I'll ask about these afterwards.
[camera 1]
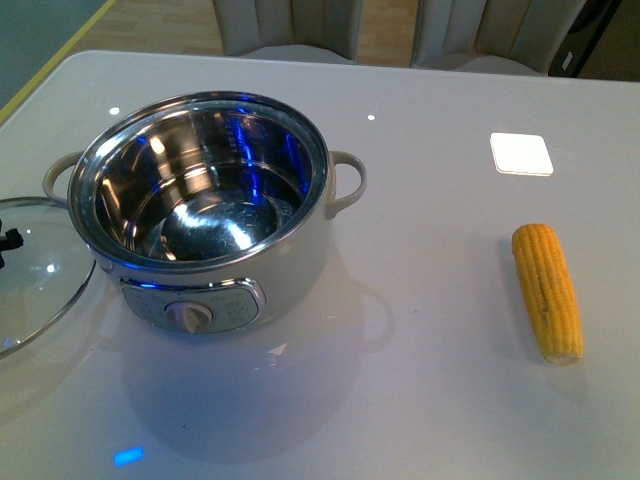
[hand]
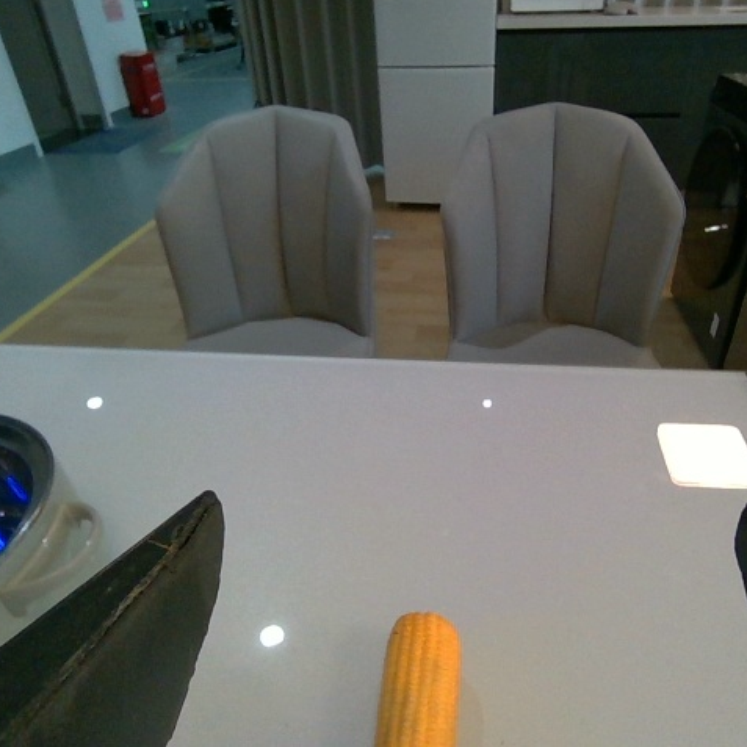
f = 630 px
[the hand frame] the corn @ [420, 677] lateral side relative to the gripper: left
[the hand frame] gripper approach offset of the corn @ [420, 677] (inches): 6.3
